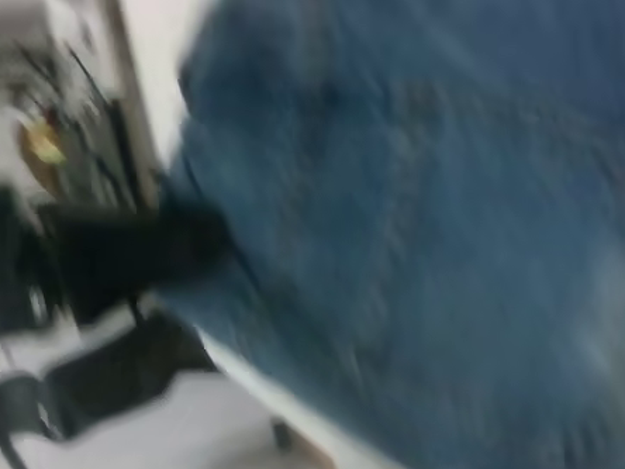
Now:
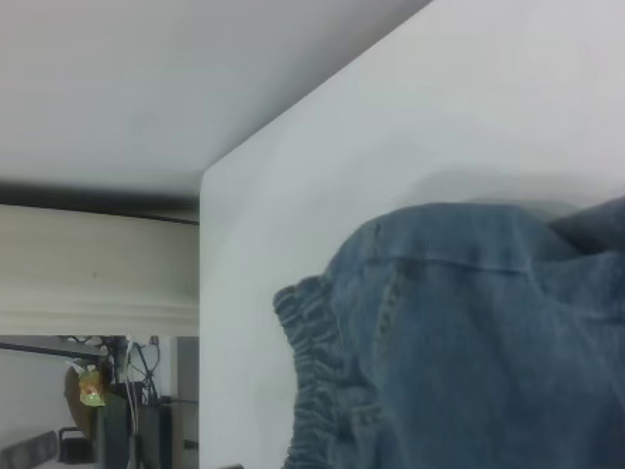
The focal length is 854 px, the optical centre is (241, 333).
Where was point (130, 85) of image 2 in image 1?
out of view
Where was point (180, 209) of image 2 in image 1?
out of view
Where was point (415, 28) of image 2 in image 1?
out of view
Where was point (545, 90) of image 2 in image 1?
out of view
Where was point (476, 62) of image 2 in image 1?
out of view
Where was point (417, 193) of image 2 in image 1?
out of view
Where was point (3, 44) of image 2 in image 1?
out of view
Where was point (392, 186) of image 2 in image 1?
out of view
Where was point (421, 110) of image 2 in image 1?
out of view
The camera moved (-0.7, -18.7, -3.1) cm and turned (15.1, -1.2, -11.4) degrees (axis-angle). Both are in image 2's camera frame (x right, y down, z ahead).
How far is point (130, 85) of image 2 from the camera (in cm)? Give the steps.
Match in image 1: out of view, so can't triangulate
Depth ≈ 65.1 cm
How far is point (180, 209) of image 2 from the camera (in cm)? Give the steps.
Match in image 1: out of view, so can't triangulate
Depth ≈ 112.5 cm
